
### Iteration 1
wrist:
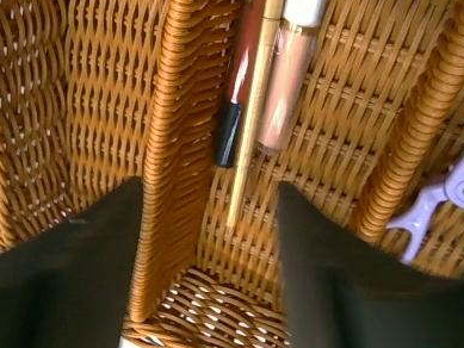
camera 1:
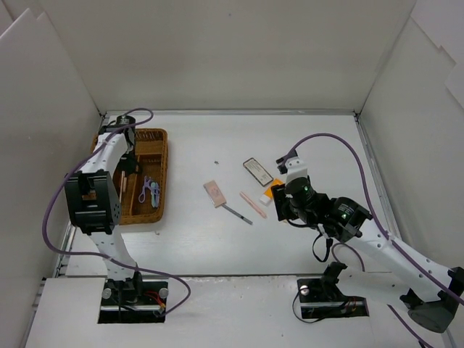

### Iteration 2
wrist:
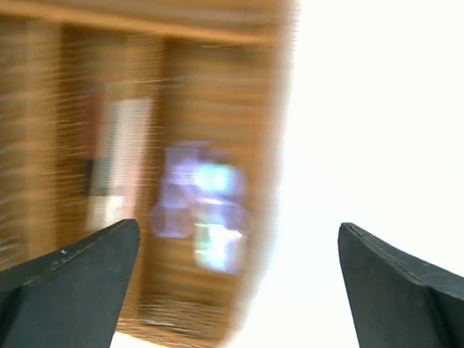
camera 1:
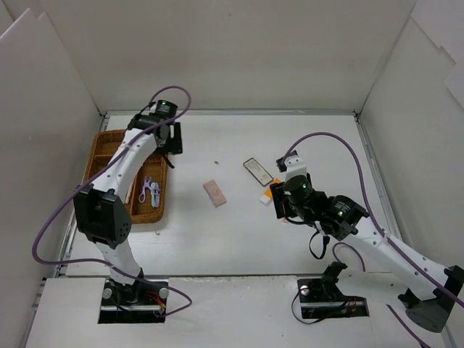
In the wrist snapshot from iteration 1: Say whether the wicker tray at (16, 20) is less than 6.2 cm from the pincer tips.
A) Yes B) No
B

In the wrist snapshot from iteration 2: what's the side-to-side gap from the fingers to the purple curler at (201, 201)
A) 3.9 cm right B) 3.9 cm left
B

